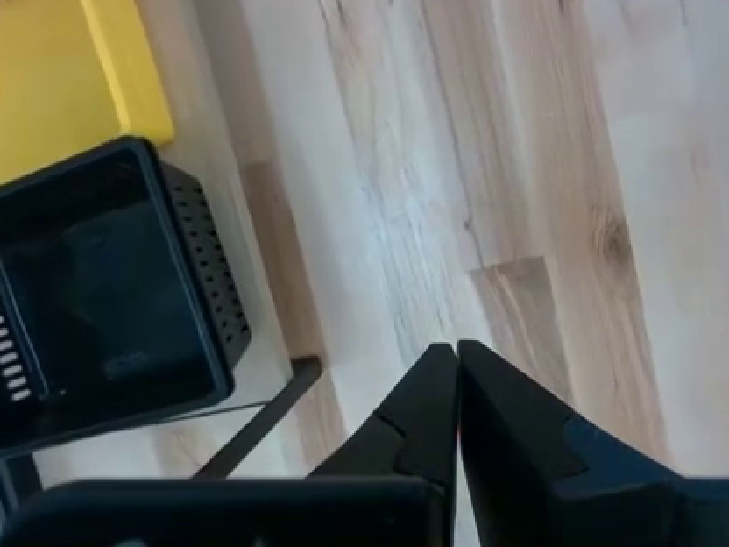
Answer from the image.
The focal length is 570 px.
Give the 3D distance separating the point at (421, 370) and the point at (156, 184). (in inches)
about 7 in

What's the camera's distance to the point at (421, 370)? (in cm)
about 9 cm

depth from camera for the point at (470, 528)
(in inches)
about 13 in

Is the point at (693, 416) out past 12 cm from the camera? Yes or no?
yes

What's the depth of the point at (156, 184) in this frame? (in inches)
about 9 in

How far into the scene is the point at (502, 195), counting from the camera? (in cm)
about 30 cm

